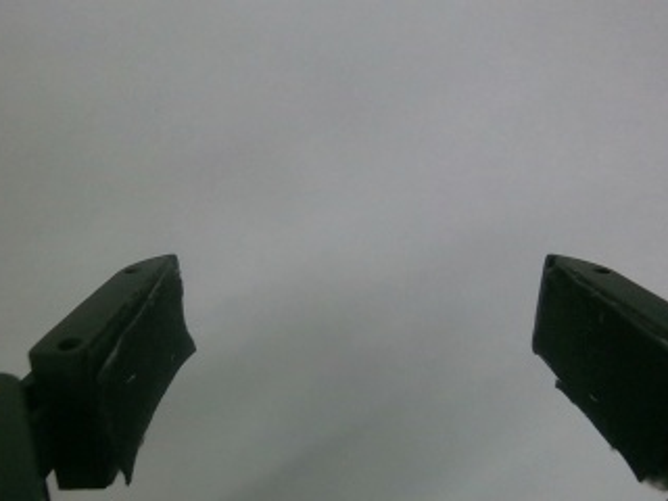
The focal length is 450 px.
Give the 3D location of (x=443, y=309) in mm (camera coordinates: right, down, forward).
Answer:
(48, 26, 201)

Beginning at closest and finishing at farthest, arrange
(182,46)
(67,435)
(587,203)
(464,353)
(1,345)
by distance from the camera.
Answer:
(67,435)
(1,345)
(182,46)
(464,353)
(587,203)

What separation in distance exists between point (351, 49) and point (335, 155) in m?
0.047

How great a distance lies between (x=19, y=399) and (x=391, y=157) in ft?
0.540

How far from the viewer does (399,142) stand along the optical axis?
0.650ft

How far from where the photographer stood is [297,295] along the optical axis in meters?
0.182

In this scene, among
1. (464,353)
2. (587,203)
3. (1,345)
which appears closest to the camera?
(1,345)

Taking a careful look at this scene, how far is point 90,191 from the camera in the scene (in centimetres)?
16.1

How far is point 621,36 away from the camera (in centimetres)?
23.7

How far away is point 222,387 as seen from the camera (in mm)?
172

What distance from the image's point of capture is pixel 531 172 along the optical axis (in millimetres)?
218

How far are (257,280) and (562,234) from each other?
14.7 cm

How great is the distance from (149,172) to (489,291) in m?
0.153

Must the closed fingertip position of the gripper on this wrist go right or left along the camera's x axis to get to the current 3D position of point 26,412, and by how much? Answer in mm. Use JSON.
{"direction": "left", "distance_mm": 45}

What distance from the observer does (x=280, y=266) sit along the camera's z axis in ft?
0.592

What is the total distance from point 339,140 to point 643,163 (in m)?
0.164

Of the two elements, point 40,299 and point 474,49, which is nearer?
point 40,299

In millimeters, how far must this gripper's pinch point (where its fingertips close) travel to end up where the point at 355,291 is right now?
76

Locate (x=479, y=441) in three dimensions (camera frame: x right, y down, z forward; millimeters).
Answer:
(64, 85, 203)

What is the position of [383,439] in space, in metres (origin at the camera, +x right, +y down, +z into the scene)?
(0.020, 0.079, 0.190)

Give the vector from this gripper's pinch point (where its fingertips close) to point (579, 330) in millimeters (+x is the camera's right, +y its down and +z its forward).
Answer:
(41, 8, -27)

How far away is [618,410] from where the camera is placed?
0.077 metres

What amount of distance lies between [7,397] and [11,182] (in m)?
0.124

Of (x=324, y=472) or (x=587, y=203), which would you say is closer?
(x=324, y=472)

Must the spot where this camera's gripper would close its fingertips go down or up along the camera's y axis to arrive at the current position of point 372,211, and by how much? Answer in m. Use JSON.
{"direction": "up", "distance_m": 0.024}

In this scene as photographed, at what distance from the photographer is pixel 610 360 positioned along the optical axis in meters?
0.079

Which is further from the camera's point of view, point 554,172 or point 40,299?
point 554,172
